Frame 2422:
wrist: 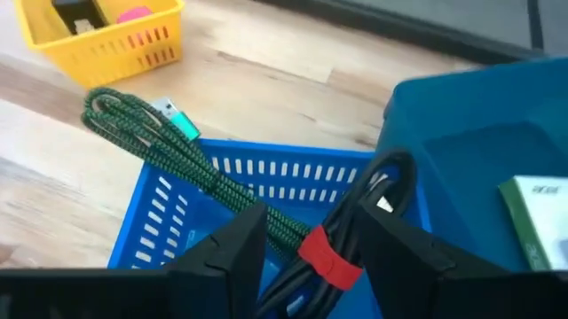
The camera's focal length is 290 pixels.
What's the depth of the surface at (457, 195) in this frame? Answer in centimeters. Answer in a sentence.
The camera sees the surface at (457, 195) at a depth of 21.9 centimetres.
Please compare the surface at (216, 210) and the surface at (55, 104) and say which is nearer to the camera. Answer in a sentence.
Between the surface at (216, 210) and the surface at (55, 104), the one that comes first in depth is the surface at (216, 210).
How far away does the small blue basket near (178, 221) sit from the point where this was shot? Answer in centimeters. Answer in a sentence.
In camera coordinates, the small blue basket near (178, 221) has a depth of 18.4 centimetres.
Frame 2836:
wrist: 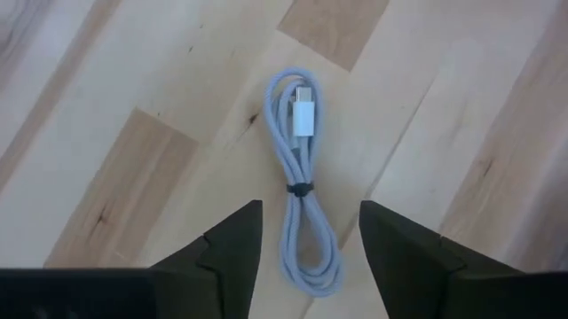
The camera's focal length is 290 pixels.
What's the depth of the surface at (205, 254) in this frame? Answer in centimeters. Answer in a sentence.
The surface at (205, 254) is at a depth of 6.4 centimetres.
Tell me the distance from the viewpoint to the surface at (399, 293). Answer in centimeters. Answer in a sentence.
Measured from the camera, the surface at (399, 293) is 7.8 centimetres away.
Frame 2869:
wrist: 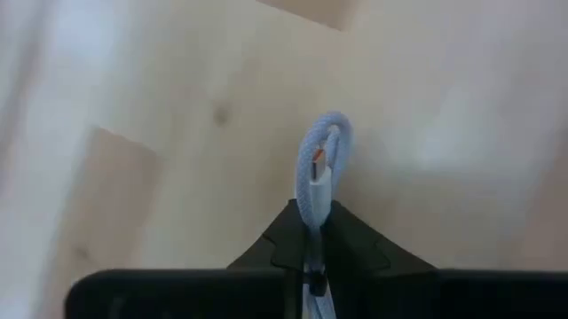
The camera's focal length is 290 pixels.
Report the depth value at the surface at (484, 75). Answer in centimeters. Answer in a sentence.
The scene depth at the surface at (484, 75) is 10.8 centimetres.
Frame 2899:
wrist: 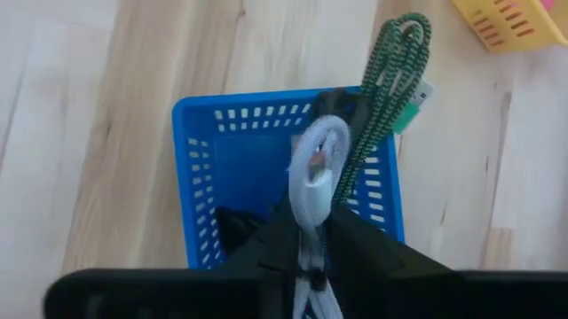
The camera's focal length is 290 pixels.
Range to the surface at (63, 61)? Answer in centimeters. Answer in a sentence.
Relative to the camera, the surface at (63, 61) sits at a depth of 18.1 centimetres.
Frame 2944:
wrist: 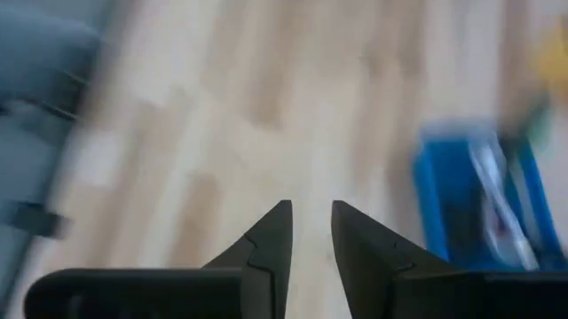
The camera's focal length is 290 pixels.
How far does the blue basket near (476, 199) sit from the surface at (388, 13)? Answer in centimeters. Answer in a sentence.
The distance separating the surface at (388, 13) and the blue basket near (476, 199) is roughly 25.3 centimetres.
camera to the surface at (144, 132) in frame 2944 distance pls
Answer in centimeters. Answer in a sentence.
The surface at (144, 132) in frame 2944 is at a depth of 33.4 centimetres.
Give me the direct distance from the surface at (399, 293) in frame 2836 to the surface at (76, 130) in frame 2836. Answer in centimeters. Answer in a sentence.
Between the surface at (399, 293) in frame 2836 and the surface at (76, 130) in frame 2836, the distance is 16.4 centimetres.
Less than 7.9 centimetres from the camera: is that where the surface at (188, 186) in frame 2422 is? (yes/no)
no
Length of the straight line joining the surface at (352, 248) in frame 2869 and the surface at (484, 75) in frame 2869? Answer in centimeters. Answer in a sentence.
A straight line from the surface at (352, 248) in frame 2869 to the surface at (484, 75) in frame 2869 would be 8.9 centimetres long.
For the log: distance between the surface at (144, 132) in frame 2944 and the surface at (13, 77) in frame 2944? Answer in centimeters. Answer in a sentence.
The distance from the surface at (144, 132) in frame 2944 to the surface at (13, 77) in frame 2944 is 12.7 centimetres.
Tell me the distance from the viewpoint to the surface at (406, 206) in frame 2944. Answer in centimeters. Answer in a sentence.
The surface at (406, 206) in frame 2944 sits 32.8 centimetres from the camera.
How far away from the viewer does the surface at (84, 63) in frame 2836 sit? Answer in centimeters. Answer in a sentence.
Seen from the camera, the surface at (84, 63) in frame 2836 lies at a depth of 14.8 centimetres.
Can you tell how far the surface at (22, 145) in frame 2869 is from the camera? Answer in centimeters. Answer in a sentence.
In camera coordinates, the surface at (22, 145) in frame 2869 has a depth of 13.6 centimetres.
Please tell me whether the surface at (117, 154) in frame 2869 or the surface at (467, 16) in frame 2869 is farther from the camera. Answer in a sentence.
Out of the surface at (117, 154) in frame 2869 and the surface at (467, 16) in frame 2869, the one further from the camera is the surface at (117, 154) in frame 2869.
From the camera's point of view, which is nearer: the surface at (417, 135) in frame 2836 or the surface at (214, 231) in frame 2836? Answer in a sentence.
In the comparison between the surface at (417, 135) in frame 2836 and the surface at (214, 231) in frame 2836, the closer to the camera is the surface at (214, 231) in frame 2836.
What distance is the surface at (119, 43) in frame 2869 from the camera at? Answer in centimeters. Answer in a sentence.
Looking through the camera, the surface at (119, 43) in frame 2869 is about 12.6 centimetres away.
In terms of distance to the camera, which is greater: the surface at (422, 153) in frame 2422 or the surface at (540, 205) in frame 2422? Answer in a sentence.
Of the two, the surface at (422, 153) in frame 2422 and the surface at (540, 205) in frame 2422, the farther is the surface at (540, 205) in frame 2422.
